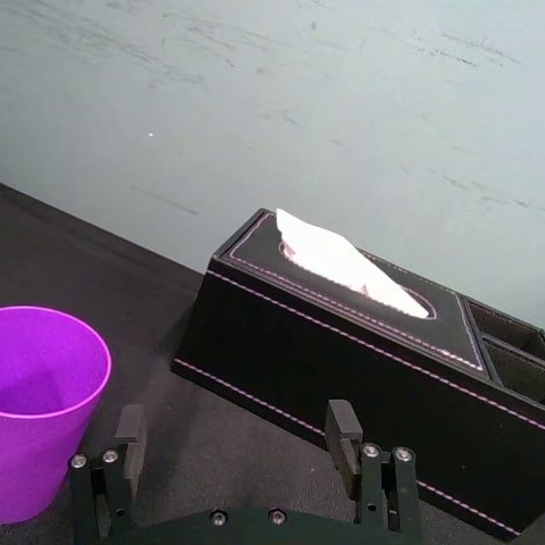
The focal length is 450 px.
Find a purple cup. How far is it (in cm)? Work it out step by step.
Position in the image: (25, 369)
Edge pixels: (14, 306), (49, 502)
Apparent span = √((49 − 14)² + (502 − 306)²) = 199 px
Real span ≈ 9.0 cm
Distance from the camera = focal length × real span / apparent span = 450 × 9.0 / 199 = 20.4 cm
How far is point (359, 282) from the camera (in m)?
0.296
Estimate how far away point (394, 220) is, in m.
0.610
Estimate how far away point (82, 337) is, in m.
0.203
